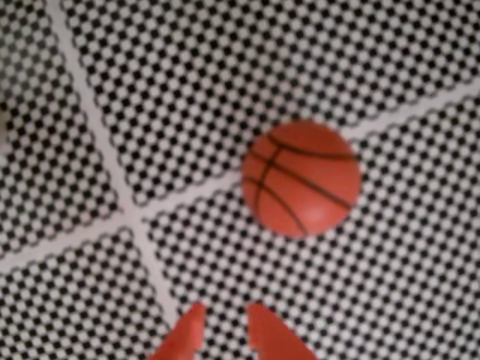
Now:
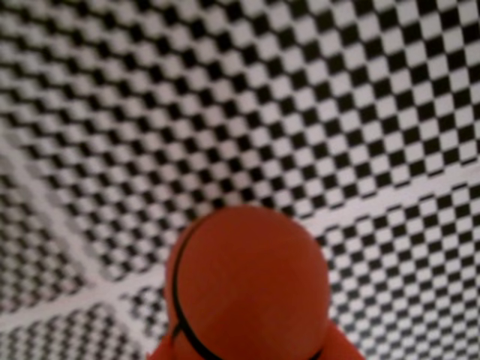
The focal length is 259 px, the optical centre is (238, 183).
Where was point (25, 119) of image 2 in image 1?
[93, 83]
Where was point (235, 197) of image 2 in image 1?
[228, 139]
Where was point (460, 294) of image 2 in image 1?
[403, 222]
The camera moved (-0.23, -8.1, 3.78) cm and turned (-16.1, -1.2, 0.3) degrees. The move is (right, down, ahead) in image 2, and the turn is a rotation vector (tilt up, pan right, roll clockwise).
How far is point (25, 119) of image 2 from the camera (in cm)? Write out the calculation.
Match in image 1: (93, 83)
Lens distortion: small
Corrected for the turn = (93, 83) rotated by (16.1, 1.2, -0.3) degrees = (76, -11)
Disparity in y = -11 - 119 = -130 px
Pixels from centre = -11 - 183 = -194 px
Depth = (focal length * move down - pixels from centre * move ahead) / disparity = (259 * (-8.1) - (-194) * 3.78) / (-130) = (-2097.9 - (-733.32)) / (-130) = -1364.58 / (-130) = 10.5 cm
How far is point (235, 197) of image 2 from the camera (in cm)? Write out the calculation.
Match in image 1: (228, 139)
Lens distortion: small
Corrected for the turn = (228, 139) rotated by (16.1, 1.2, -0.3) degrees = (232, 58)
Disparity in y = 58 - 197 = -139 px
Pixels from centre = 58 - 183 = -125 px
Depth = (focal length * move down - pixels from centre * move ahead) / disparity = (259 * (-8.1) - (-125) * 3.78) / (-139) = (-2097.9 - (-472.5)) / (-139) = -1625.4 / (-139) = 11.7 cm
